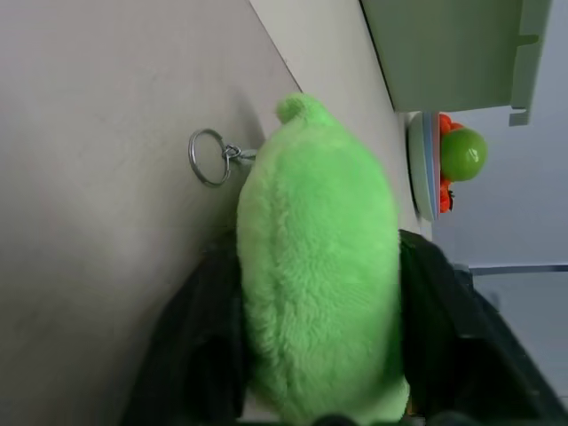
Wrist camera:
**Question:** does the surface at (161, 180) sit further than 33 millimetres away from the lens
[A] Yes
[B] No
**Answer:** A

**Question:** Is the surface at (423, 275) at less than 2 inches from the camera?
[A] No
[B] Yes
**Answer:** A

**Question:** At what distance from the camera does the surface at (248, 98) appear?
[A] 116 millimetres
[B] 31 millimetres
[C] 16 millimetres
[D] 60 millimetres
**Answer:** A

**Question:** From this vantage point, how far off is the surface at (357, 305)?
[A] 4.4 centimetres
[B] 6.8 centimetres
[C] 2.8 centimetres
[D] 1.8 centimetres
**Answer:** B

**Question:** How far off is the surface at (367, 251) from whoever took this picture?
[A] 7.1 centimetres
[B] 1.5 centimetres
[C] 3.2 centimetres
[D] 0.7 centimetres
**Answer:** A

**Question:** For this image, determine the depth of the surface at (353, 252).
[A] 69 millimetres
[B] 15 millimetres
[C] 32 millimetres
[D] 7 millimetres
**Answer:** A

